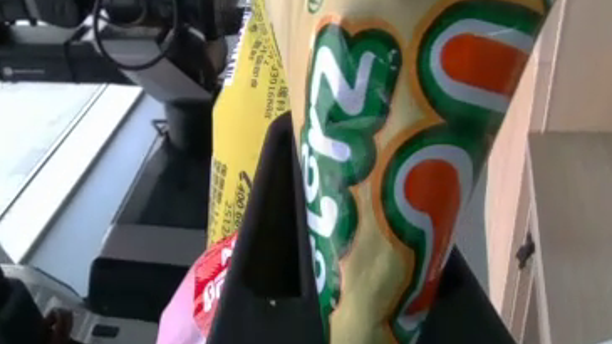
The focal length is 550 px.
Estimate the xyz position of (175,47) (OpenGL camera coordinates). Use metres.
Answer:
(-0.142, 0.134, -0.586)

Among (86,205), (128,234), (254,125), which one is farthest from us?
(86,205)

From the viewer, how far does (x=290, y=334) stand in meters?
0.074

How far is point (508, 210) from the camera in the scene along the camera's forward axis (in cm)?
91.0

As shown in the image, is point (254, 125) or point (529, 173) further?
point (529, 173)

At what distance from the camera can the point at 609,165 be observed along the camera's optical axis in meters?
0.721

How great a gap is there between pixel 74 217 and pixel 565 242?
5.634 feet

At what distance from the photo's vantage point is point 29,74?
648mm

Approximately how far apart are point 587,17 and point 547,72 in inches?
3.45

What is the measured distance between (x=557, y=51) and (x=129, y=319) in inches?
23.68

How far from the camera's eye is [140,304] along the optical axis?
58.1cm

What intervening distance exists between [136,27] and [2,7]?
0.160m

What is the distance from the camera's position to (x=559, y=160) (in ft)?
2.447

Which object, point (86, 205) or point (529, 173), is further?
point (86, 205)

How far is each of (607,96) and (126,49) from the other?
1.978 ft

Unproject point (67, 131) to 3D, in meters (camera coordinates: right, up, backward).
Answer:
(-1.032, 0.173, -2.320)

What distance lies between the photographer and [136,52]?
59.4 centimetres

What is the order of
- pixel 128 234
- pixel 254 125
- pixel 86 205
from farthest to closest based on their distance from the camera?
pixel 86 205 → pixel 128 234 → pixel 254 125

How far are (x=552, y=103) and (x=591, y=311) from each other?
0.302 metres

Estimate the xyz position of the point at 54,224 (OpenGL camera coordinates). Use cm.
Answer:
(-90.5, -18.8, -192.8)

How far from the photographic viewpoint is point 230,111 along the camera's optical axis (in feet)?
0.426

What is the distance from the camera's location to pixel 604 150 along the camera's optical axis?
0.744 metres
